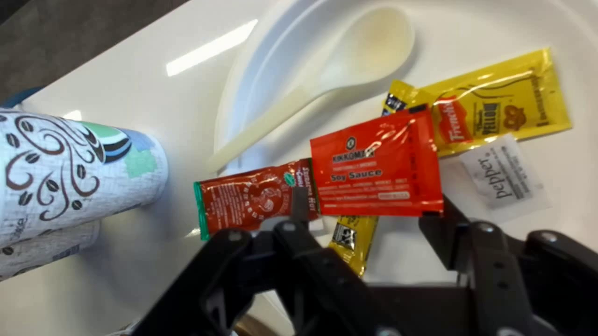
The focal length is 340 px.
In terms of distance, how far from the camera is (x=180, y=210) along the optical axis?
0.863 feet

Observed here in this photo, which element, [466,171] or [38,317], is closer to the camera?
[466,171]

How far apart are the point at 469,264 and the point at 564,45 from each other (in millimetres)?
113

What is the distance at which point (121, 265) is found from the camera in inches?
11.70

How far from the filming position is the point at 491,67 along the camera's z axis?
162 mm

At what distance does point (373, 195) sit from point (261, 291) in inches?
3.09

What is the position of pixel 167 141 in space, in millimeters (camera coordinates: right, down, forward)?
(-105, -22, 266)

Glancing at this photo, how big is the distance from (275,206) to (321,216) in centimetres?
2.8

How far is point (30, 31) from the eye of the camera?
185.6cm

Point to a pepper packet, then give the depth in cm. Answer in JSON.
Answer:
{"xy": [502, 172], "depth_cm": 16.4}

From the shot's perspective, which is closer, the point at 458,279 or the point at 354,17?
the point at 458,279

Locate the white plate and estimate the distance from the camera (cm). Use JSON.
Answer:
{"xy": [472, 32], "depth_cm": 16.7}

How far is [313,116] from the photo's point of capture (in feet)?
0.683

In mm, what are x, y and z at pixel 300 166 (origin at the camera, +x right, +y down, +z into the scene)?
(-1, -1, 207)

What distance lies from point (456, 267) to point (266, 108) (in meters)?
0.139

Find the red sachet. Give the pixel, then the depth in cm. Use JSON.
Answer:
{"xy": [376, 163], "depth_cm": 16.8}

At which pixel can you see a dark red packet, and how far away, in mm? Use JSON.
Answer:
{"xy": [247, 198], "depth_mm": 209}

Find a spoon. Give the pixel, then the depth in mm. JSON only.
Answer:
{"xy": [364, 51], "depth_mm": 187}

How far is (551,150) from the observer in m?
0.156

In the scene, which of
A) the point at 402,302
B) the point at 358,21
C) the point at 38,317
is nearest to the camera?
the point at 402,302

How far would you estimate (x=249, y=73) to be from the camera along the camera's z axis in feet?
0.682

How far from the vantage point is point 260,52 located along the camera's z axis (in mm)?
204
